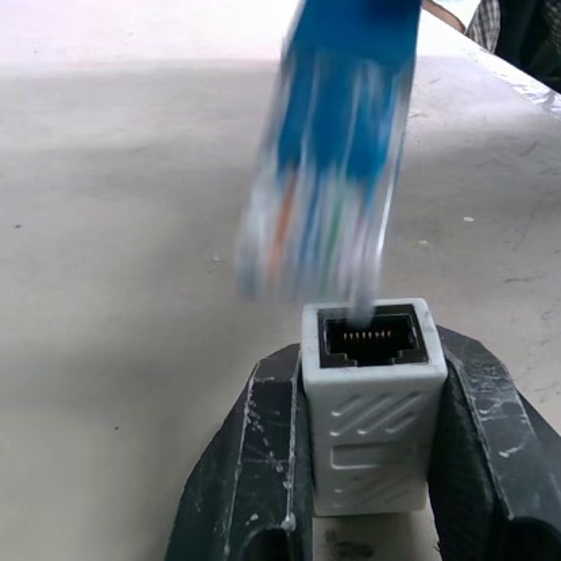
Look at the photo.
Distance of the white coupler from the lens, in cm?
7.8
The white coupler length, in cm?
3.3
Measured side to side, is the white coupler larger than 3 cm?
No.
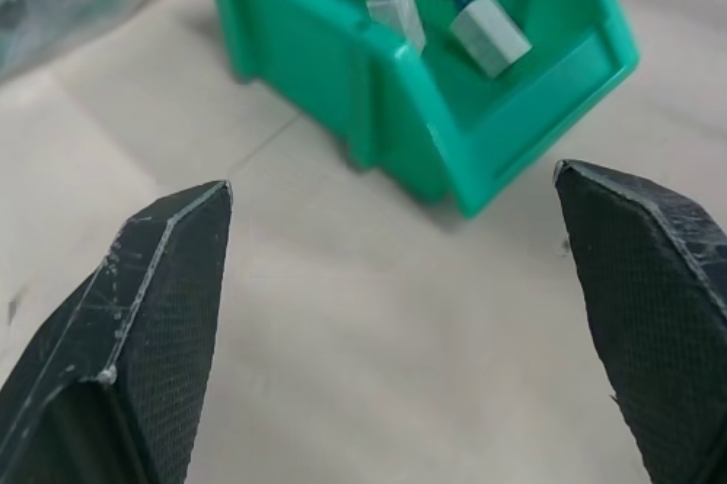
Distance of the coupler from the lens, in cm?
26.2
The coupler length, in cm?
3.3
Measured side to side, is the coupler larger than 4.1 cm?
No.
